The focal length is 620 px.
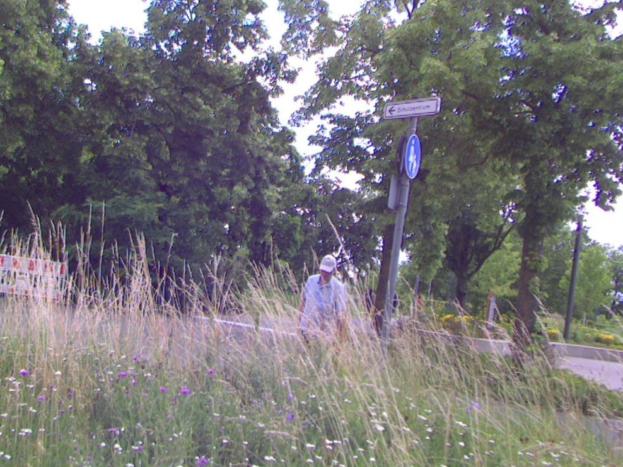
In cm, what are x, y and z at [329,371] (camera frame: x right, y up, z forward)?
(12, -99, 464)

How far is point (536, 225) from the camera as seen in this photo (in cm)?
1222

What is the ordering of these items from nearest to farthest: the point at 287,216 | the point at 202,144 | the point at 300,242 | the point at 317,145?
the point at 317,145, the point at 202,144, the point at 287,216, the point at 300,242

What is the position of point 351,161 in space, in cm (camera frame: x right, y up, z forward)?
(95, 176, 1631)

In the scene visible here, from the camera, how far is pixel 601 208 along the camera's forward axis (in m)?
13.5

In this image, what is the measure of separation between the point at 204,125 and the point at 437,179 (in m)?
8.80

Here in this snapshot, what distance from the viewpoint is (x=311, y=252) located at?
1844 inches

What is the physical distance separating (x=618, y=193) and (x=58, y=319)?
11960 millimetres

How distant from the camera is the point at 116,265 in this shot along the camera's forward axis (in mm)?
15692

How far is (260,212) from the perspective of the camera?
65.1ft

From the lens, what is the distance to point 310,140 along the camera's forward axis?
16823mm

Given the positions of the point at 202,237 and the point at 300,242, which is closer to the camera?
the point at 202,237

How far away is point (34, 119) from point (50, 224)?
126 inches

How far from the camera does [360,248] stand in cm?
4941

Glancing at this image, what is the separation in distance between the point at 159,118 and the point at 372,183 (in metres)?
6.11

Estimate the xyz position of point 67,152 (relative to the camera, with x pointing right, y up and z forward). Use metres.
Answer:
(-6.63, 2.12, 16.19)

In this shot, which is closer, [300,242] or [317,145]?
[317,145]

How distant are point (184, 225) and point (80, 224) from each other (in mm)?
3873

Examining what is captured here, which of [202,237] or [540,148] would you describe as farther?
[202,237]

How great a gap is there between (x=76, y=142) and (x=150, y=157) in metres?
2.36

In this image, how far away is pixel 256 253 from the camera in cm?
4498

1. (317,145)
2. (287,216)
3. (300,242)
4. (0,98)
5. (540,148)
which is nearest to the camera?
(540,148)

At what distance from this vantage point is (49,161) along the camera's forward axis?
52.5 feet
